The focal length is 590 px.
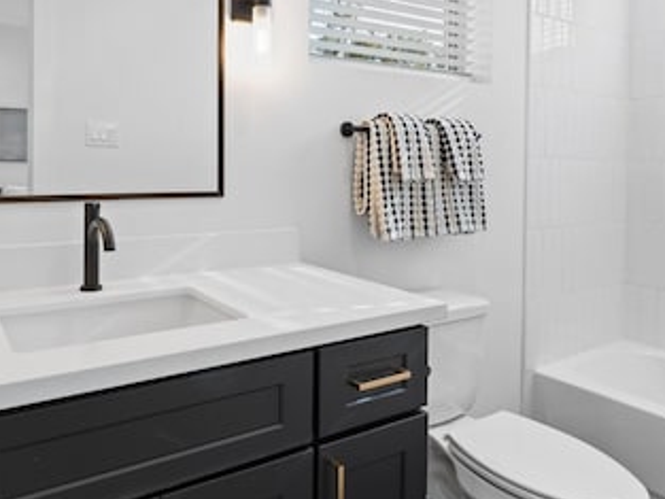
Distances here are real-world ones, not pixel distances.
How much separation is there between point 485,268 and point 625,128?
1141 millimetres

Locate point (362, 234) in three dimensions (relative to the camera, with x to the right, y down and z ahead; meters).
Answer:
(0.08, -0.06, 1.93)

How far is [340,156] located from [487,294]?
2.88 feet

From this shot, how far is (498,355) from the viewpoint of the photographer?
8.01 feet

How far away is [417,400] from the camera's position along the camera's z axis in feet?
4.31

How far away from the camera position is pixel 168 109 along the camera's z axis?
1465 millimetres

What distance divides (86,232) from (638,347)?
8.44ft

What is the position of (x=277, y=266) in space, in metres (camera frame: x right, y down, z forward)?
(-0.16, 0.04, 1.67)

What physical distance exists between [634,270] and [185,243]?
2265mm

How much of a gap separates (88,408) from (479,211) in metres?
1.53

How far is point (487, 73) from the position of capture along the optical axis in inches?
88.7

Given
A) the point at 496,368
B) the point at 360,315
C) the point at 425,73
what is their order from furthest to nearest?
the point at 496,368, the point at 425,73, the point at 360,315

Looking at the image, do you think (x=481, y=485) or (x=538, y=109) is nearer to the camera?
(x=481, y=485)

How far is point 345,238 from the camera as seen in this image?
1.89 m

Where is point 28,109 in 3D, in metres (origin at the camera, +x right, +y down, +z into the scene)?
(-0.70, -0.32, 1.25)

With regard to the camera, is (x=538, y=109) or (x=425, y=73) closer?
(x=425, y=73)

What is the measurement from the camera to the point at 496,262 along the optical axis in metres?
2.38

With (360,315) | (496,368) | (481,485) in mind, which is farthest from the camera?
(496,368)

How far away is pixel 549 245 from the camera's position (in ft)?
8.48

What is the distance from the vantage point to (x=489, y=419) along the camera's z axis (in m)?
1.93

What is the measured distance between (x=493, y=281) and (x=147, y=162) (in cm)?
145

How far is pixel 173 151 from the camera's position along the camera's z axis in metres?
1.49

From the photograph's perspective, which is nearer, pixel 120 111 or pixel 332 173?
pixel 120 111
